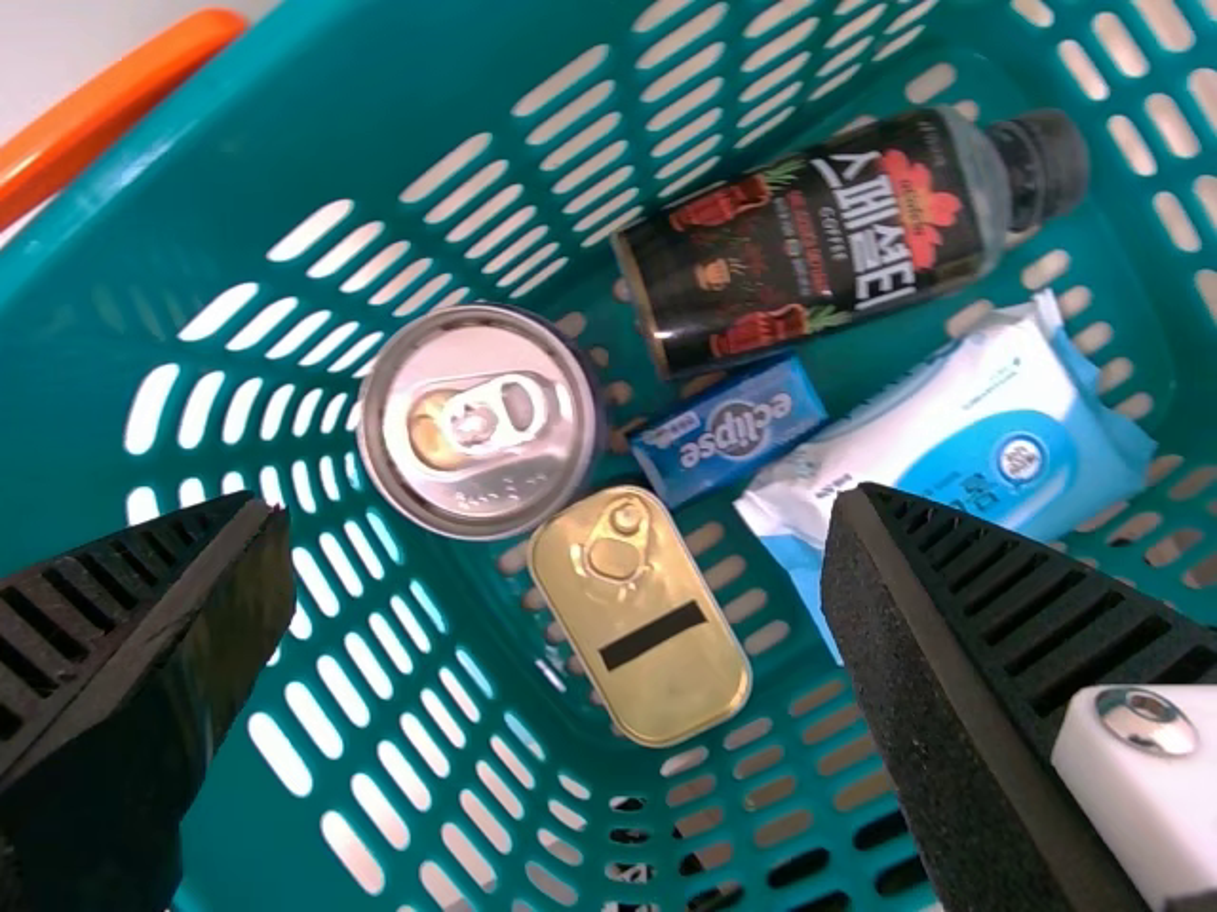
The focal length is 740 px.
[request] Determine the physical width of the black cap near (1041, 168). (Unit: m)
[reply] About 0.026 meters across.
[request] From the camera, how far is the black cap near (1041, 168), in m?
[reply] It's 0.252 meters away.
